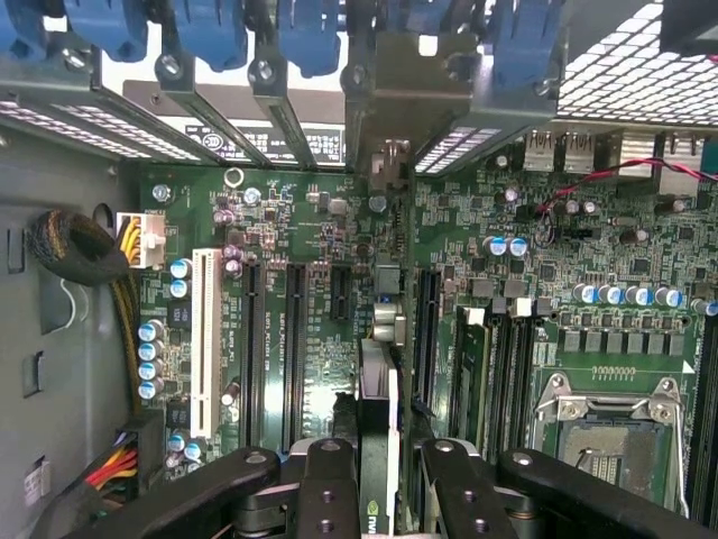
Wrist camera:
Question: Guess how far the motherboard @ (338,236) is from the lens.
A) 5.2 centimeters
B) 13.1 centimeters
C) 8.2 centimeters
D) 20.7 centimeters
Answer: D) 20.7 centimeters

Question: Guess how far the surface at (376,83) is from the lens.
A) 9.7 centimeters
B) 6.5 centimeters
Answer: A) 9.7 centimeters

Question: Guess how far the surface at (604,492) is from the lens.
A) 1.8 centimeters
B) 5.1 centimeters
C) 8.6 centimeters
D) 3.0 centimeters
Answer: C) 8.6 centimeters

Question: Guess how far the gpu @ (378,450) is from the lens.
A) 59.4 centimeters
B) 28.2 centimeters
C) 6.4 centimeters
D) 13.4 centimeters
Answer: D) 13.4 centimeters

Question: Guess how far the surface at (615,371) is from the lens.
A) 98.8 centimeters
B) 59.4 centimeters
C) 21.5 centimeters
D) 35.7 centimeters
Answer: C) 21.5 centimeters

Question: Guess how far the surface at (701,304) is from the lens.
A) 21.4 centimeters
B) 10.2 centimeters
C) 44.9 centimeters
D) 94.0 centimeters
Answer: A) 21.4 centimeters

